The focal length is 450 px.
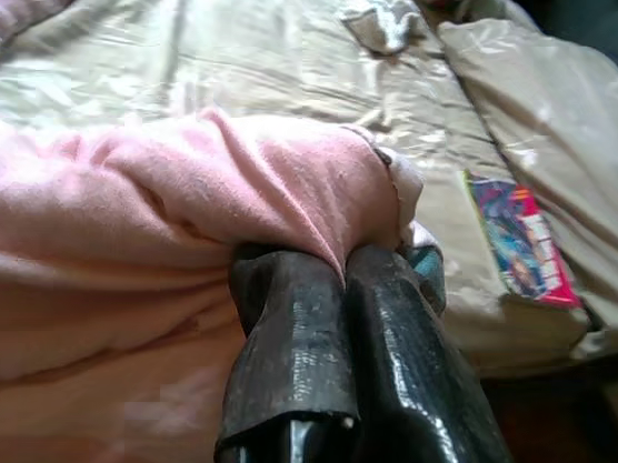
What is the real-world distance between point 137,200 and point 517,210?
2.317 ft

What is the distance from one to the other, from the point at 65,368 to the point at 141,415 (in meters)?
0.026

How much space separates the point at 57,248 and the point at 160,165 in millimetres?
34

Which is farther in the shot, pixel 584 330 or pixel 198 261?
pixel 584 330

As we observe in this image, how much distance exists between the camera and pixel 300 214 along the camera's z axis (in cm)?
8.6

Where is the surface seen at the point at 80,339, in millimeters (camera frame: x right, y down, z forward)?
(-62, 29, 118)

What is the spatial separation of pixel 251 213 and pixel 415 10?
86.6 cm

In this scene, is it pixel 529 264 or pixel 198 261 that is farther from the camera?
pixel 529 264

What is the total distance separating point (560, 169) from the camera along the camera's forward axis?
729mm

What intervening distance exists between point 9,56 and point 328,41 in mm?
501

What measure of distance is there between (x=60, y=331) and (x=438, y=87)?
0.860 metres

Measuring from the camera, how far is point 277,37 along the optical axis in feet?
2.291

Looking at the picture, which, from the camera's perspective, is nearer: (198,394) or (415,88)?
(198,394)

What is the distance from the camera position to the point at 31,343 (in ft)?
0.389

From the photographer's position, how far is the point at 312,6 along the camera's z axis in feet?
2.640

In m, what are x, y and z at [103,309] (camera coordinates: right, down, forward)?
(-0.054, 0.020, 0.115)

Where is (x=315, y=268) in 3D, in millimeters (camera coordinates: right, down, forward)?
(1, 6, 78)

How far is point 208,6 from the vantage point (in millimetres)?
645

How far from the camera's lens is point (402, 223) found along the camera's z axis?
104 mm

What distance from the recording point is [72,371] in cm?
12.3

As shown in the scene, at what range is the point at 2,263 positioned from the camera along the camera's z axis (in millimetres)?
107

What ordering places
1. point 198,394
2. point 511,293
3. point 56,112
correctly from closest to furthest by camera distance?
point 198,394
point 56,112
point 511,293

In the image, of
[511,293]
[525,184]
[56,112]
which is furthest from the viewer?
[525,184]
